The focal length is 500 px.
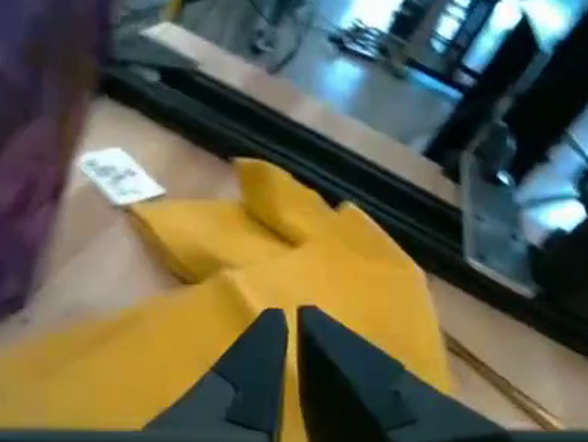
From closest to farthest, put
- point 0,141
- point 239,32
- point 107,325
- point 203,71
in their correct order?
point 0,141
point 107,325
point 203,71
point 239,32

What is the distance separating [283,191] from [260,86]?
0.19 meters

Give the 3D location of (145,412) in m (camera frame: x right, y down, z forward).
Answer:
(-0.049, 0.063, 0.155)

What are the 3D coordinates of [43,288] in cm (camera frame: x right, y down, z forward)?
(-11.0, 2.9, 20.6)

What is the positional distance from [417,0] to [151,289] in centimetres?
384.4

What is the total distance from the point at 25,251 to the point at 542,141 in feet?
1.48

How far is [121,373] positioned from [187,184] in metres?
0.16

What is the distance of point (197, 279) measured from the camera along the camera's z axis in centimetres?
23.9

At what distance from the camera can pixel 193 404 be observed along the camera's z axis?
6.2cm

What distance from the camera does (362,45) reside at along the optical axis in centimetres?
348.5

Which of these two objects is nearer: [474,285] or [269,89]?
[474,285]

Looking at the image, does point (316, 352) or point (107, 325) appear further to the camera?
point (107, 325)

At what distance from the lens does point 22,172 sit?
15.1 centimetres

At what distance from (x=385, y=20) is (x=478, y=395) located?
3.83 metres

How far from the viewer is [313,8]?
3.56 meters

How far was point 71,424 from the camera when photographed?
14.1cm

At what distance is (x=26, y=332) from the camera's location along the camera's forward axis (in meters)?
0.19

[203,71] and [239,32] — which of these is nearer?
[203,71]

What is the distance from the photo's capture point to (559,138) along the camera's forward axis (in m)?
0.47

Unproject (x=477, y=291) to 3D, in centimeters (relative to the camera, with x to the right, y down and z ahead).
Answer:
(12.1, 4.7, 34.1)

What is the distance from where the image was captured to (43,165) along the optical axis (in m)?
0.16

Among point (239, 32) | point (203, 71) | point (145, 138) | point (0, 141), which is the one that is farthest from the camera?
point (239, 32)

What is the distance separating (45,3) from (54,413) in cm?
11.5
